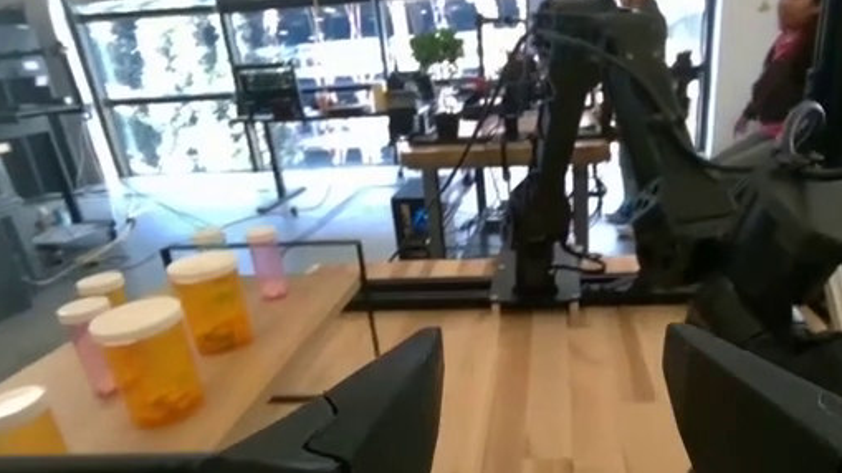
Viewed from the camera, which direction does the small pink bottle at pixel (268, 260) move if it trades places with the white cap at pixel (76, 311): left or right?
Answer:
left
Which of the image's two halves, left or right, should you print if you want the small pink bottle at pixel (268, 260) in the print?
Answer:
left
